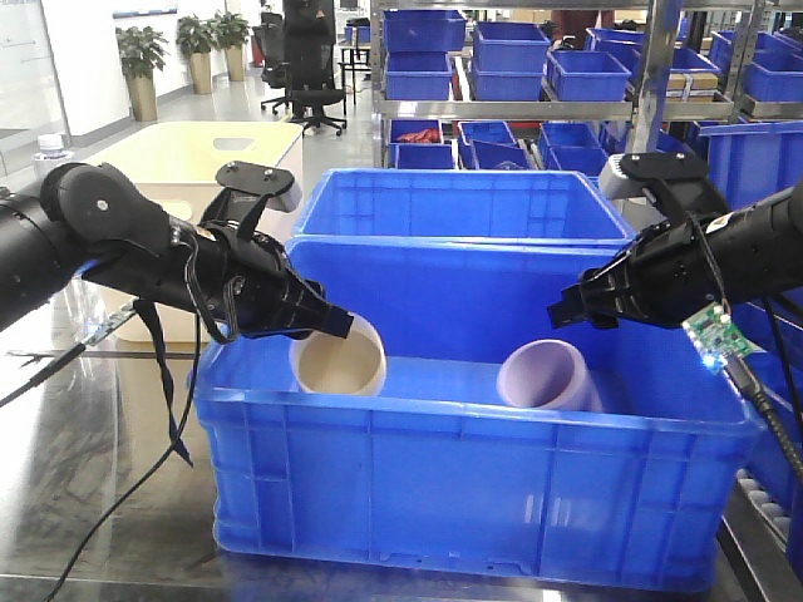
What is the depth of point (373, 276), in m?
0.750
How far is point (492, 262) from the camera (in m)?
0.721
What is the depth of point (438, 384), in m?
0.748
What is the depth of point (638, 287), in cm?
43.9
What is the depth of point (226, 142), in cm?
106.8
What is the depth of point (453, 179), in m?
1.030
